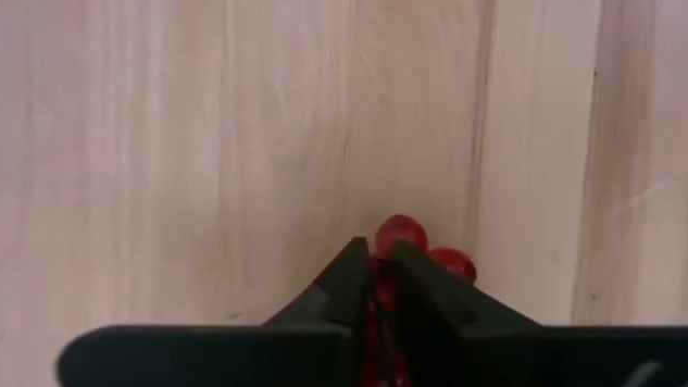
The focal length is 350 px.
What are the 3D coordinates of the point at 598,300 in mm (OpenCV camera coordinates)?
(102, 43, 139)

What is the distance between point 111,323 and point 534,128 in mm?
174

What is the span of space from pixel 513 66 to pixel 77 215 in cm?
16.8

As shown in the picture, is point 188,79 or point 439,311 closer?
point 439,311

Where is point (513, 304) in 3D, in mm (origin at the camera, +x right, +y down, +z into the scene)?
(67, 44, 137)

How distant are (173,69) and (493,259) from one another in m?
0.138

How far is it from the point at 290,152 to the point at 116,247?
71 mm

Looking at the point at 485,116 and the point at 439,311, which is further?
the point at 485,116

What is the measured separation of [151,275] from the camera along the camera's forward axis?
127mm

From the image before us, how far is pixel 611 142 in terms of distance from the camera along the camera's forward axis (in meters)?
0.136

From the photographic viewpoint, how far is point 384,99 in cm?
12.9

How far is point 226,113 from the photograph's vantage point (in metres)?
0.126

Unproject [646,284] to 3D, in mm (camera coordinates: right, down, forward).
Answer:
(122, 37, 140)

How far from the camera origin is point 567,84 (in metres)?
0.134

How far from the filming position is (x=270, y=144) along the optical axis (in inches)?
5.02

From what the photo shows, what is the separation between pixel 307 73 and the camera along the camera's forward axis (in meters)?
0.127

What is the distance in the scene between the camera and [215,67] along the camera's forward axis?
125 millimetres

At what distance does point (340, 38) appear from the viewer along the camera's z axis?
127 millimetres

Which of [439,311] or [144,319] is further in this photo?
[144,319]

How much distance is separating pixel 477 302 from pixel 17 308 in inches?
6.10

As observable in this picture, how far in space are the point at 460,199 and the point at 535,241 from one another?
3.5 cm
